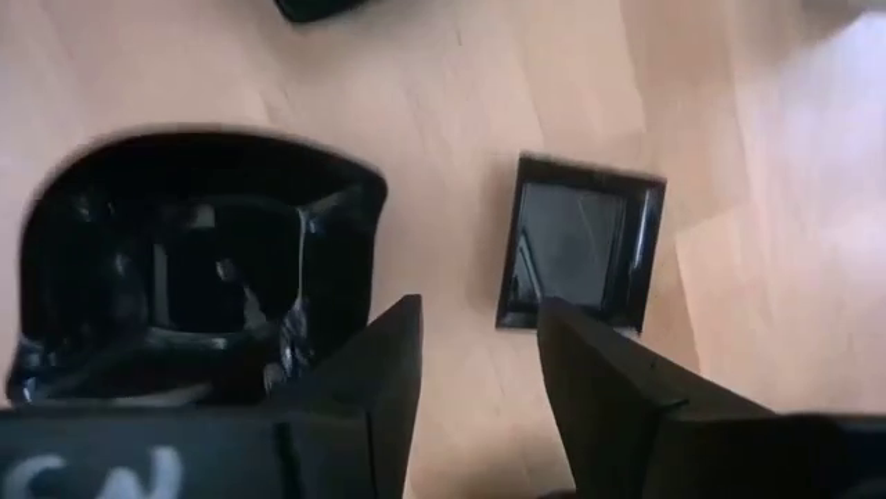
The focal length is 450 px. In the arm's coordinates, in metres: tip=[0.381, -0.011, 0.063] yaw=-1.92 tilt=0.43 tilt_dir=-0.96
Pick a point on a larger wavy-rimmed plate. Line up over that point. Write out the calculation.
Larger wavy-rimmed plate: pixel (194, 277)
Where the gripper would land: (428, 295)
Offset right in the picture ≈ -0.077 m
Offset up in the picture ≈ 0.008 m
Picture right, in the arm's axes = (cos(yaw), sin(yaw)) = (cos(-1.92), sin(-1.92)) = (-0.342, -0.940)
Picture up, in the arm's axes = (-sin(yaw), cos(yaw)) = (0.940, -0.342)
Move = offset right × picture right + offset up × picture up = -0.077 × (-0.342, -0.940) + 0.008 × (0.940, -0.342) = (0.034, 0.070) m
Target = tip + move = (0.381, -0.011) + (0.034, 0.070) = (0.415, 0.059) m
Distance to move = √(0.034² + 0.070²) = 0.078 m
Lined up to begin with (within 0.02 m)? 0.078 ≥ 0.02, so no
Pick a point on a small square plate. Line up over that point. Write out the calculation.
Small square plate: pixel (579, 259)
Where the gripper would land: (428, 295)
Offset right in the picture ≈ 0.062 m
Offset up in the picture ≈ 0.013 m
Picture right, in the arm's axes = (cos(yaw), sin(yaw)) = (cos(-1.92), sin(-1.92)) = (-0.342, -0.940)
Picture up, in the arm's axes = (-sin(yaw), cos(yaw)) = (0.940, -0.342)
Move = offset right × picture right + offset up × picture up = 0.062 × (-0.342, -0.940) + 0.013 × (0.940, -0.342) = (-0.009, -0.063) m
Target = tip + move = (0.381, -0.011) + (-0.009, -0.063) = (0.372, -0.074) m
Distance to move = √((-0.009)² + (-0.063)²) = 0.064 m
Lined up to begin with (within 0.02 m)? 0.064 ≥ 0.02, so no
